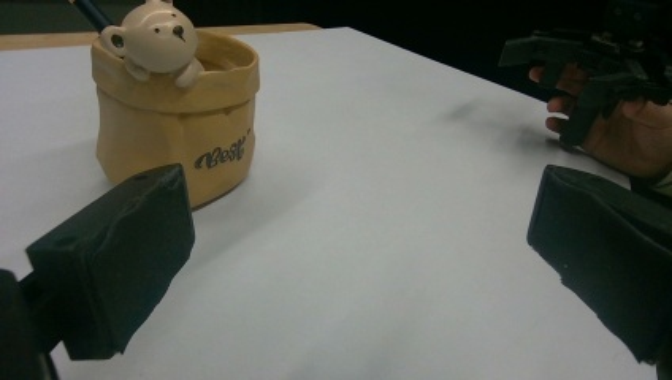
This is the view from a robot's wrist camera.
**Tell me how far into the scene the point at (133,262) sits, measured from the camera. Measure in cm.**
About 6.5 cm

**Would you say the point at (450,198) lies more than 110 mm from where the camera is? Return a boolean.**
True

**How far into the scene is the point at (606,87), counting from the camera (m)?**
About 0.270 m

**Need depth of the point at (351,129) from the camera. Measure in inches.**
About 12.6 in

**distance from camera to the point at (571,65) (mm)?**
About 363 mm

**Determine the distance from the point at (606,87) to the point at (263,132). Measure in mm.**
About 276 mm

